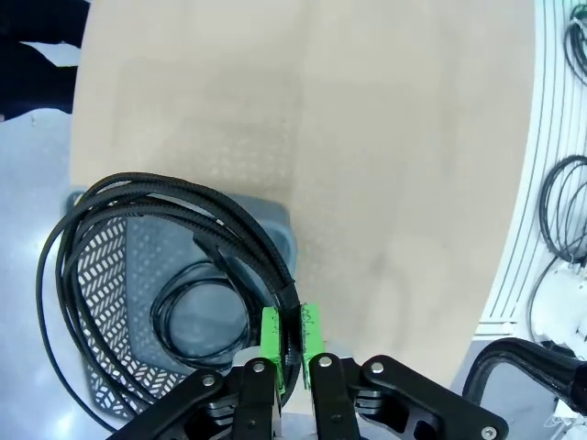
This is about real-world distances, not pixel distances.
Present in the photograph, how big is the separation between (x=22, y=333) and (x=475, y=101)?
7.653 ft

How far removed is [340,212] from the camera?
383 millimetres

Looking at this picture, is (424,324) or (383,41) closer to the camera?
(383,41)

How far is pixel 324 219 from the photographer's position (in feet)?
1.264

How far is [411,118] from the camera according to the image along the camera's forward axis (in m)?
0.351

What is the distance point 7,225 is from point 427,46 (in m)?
1.937

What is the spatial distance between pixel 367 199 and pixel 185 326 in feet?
0.957

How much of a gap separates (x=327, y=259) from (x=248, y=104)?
20.5 centimetres

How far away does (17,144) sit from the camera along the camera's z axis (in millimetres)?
1173

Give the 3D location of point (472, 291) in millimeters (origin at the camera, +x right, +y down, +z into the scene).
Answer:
(249, 93, 408)

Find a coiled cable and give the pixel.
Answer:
(156,205)

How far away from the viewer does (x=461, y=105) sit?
1.129ft

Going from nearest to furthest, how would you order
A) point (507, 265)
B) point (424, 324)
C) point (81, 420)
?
1. point (424, 324)
2. point (507, 265)
3. point (81, 420)

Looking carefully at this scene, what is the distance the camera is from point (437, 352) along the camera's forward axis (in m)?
0.436

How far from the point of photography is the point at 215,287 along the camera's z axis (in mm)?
408

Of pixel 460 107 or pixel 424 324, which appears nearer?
pixel 460 107

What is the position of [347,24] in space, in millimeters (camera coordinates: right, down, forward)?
(61, -225, 324)

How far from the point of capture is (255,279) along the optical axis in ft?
1.319
